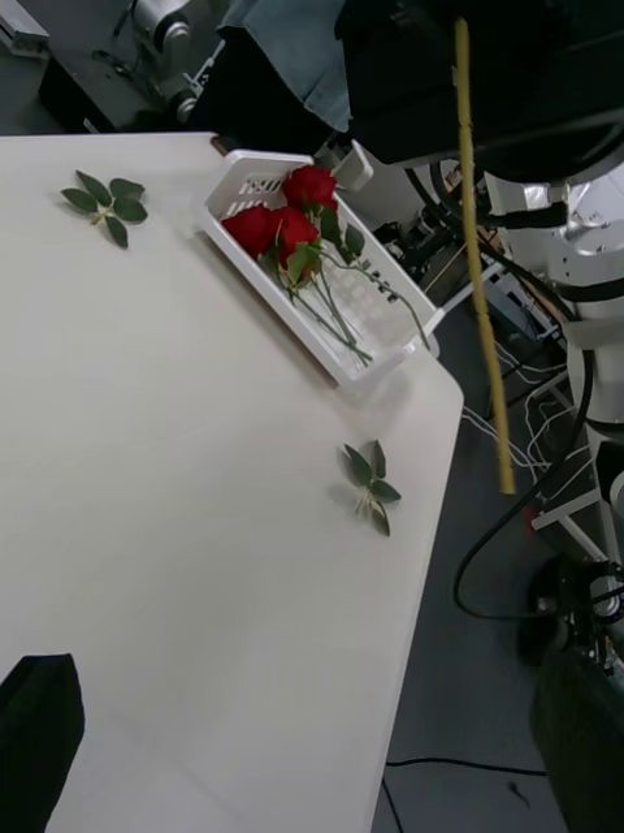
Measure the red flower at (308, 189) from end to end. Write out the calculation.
Actual size ≈ 8.3 cm
Opposite edges: (284, 191), (334, 187)
Size in pixels = √((334 - 284)² + (191 - 187)²) = 50 px
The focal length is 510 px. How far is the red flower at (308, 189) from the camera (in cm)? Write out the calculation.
Depth = focal length × actual size / size in pixels = 510 × 8.3 / 50 = 84.7 cm
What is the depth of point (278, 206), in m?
0.896
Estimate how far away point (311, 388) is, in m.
0.706
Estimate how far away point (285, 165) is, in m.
0.810
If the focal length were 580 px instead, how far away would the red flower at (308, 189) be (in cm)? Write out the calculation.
Depth = focal length × actual size / size in pixels = 580 × 8.3 / 50 = 96.3 cm
